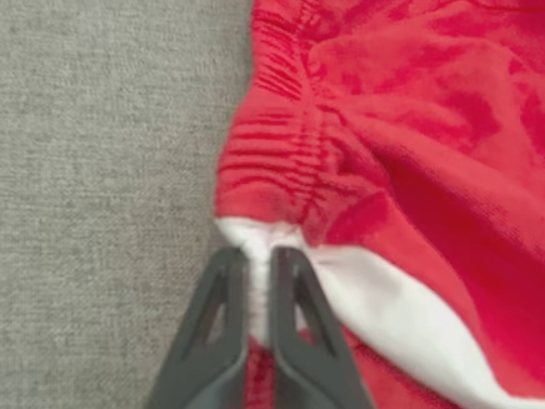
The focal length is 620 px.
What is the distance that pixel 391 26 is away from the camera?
0.17 m

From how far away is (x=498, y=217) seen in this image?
0.13 metres

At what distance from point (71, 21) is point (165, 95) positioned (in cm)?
3.3

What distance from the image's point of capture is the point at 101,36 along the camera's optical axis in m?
0.16

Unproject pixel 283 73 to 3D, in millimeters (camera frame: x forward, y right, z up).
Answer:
(161, 3, 34)

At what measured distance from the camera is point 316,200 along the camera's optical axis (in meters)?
0.12

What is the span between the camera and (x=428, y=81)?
0.555ft

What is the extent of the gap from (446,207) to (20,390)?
0.306ft

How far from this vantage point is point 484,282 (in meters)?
0.14

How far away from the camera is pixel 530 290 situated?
0.14m

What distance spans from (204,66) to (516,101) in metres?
0.09

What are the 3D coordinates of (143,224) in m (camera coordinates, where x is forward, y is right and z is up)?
(0.135, -0.029, -0.004)

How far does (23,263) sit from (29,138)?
0.104 ft

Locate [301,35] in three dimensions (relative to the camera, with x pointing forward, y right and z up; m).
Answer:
(0.174, 0.008, 0.047)

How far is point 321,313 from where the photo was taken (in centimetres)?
8.8

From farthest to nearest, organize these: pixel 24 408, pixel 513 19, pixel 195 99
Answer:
pixel 513 19, pixel 195 99, pixel 24 408

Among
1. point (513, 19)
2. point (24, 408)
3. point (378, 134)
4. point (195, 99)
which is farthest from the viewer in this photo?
point (513, 19)

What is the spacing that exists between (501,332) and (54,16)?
5.34 inches

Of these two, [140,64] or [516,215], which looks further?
[140,64]

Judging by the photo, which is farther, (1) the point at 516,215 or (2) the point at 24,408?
(1) the point at 516,215

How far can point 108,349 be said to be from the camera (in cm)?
11.9

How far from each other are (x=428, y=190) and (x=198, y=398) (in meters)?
0.08
